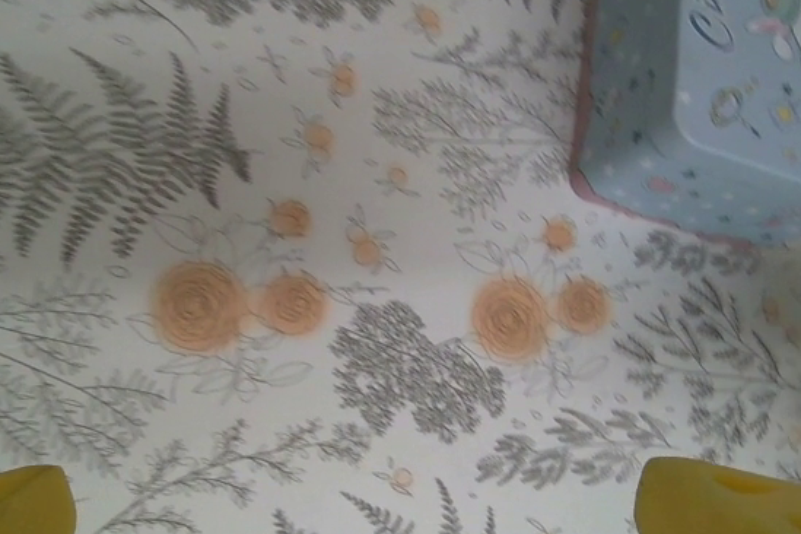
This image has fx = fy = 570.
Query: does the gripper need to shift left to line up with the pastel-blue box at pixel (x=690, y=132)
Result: no
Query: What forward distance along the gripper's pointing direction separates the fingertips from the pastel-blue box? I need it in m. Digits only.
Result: 0.162
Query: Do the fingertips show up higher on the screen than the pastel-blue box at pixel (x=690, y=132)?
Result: no
